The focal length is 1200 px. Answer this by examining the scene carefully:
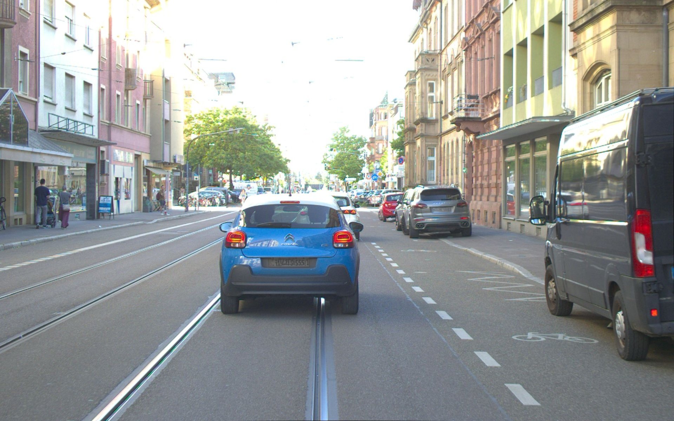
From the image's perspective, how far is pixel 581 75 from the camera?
105 feet

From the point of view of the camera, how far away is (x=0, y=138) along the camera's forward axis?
36143 mm

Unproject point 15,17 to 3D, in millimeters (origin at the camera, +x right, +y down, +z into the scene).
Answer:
(-11108, -6526, 41894)

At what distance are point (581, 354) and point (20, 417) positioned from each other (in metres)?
5.81

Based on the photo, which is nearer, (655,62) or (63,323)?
(63,323)

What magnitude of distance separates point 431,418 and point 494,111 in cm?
4171

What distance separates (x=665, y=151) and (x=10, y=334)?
6.86 metres

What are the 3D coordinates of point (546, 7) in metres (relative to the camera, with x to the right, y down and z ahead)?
(6.53, -6.10, 37.15)

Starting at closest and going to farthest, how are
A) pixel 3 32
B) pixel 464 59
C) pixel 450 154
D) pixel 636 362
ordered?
pixel 636 362, pixel 3 32, pixel 464 59, pixel 450 154

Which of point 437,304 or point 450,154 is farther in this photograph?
point 450,154

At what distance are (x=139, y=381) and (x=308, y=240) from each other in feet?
15.1

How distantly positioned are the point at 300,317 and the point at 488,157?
39.0 m

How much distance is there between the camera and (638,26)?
23.2 metres

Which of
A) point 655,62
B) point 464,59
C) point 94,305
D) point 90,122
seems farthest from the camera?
point 464,59

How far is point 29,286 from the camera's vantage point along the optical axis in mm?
18919

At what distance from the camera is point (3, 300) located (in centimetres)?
1651

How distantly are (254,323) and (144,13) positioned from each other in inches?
2353

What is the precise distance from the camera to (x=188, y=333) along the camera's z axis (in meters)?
12.9

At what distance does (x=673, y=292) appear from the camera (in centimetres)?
1042

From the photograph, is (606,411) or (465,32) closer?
(606,411)

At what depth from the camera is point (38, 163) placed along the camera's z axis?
1841 inches

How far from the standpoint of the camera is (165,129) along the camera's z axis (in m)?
78.5

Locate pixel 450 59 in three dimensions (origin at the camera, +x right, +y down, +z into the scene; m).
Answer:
(6.51, -8.20, 67.83)
